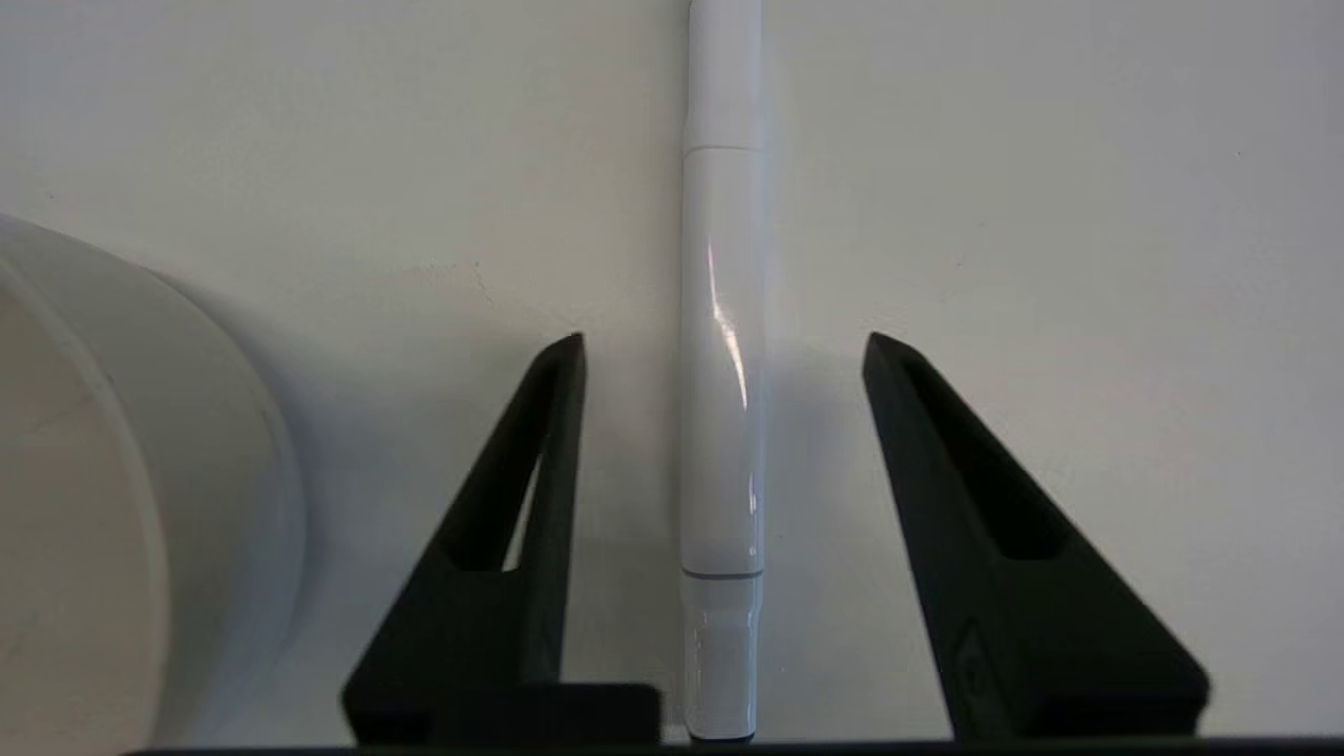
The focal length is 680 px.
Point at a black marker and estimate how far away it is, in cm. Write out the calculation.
Pixel: (723, 369)
Edge pixels: (681, 371), (767, 371)
Apparent span = 767 - 681 = 86 px
Physical span ~ 1.8 cm
Depth = focal length * physical span / apparent span = 680 * 1.8 / 86 = 14.2 cm
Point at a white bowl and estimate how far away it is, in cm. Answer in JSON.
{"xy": [158, 473], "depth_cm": 8.4}
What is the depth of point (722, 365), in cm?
13.7
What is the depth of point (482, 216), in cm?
14.1
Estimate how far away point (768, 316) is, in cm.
14.7
